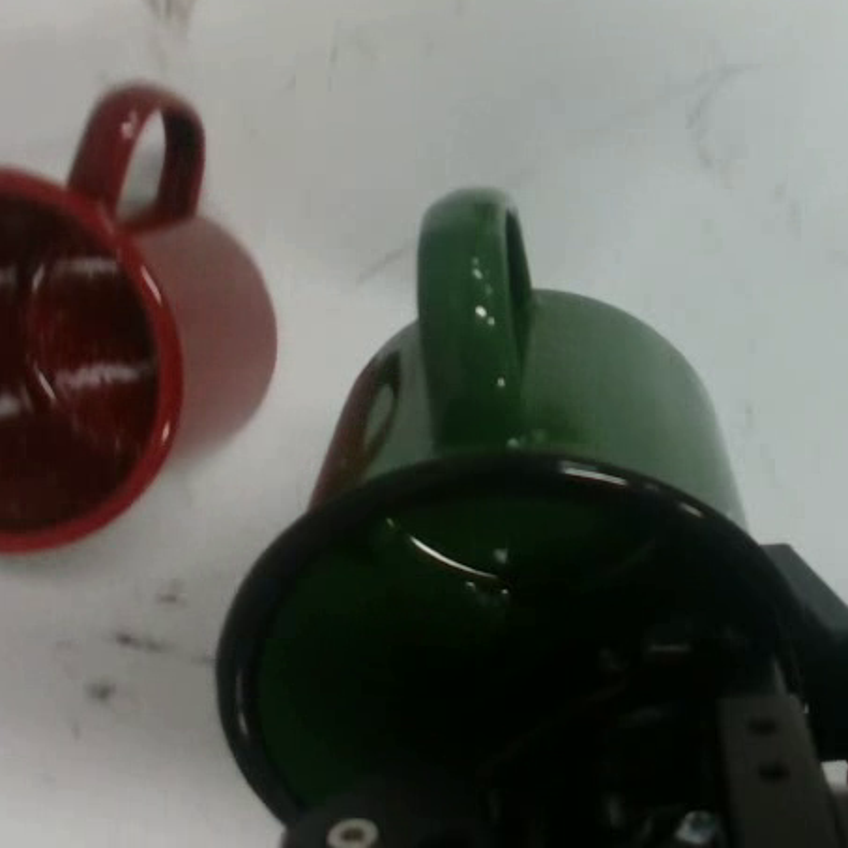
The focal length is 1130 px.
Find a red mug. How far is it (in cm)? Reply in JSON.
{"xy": [122, 341], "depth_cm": 38.9}
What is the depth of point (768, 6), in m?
0.354
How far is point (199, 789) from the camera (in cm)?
41.6
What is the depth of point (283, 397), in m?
0.389
